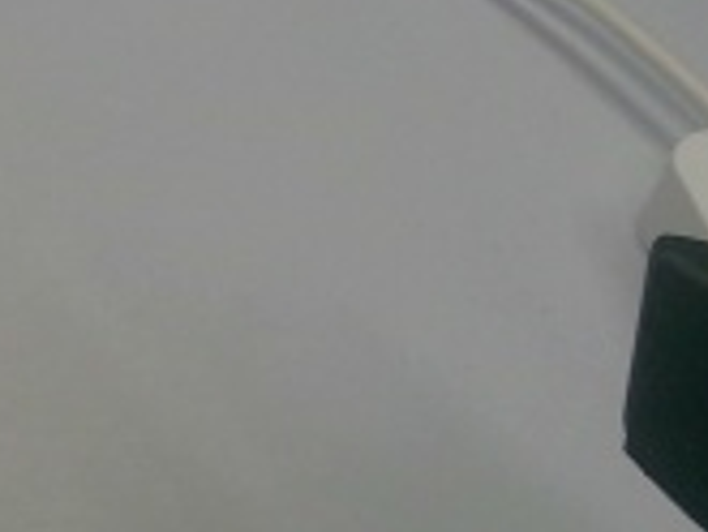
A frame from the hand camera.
From where this photo was taken, how far away is point (268, 216)? Reply in plain English.
Point (268, 216) is at a depth of 11.6 inches.
From this vantage point, how far off is point (435, 75)? Reply in plain English.
The camera is separated from point (435, 75) by 13.5 inches.
Between point (113, 10) and point (435, 75), how far is it? Reply in plain English.
Point (435, 75) and point (113, 10) sit about 5.1 inches from each other.
Estimate how far from the lens point (323, 452) is. Reply in plain English.
Point (323, 452) is at a depth of 9.6 inches.
How far into the scene is point (396, 186), counting from the camera? Reply in plain English.
In this image, the depth of point (396, 186) is roughly 12.1 inches.
Distance of point (229, 2) from camera < 9 inches?
no
Estimate the camera's range to point (113, 10). Reply in plain English.
Point (113, 10) sits 14.1 inches from the camera.
Looking at this photo, what's the depth of point (525, 45)? Reply in plain English.
The picture puts point (525, 45) at a depth of 14.0 inches.
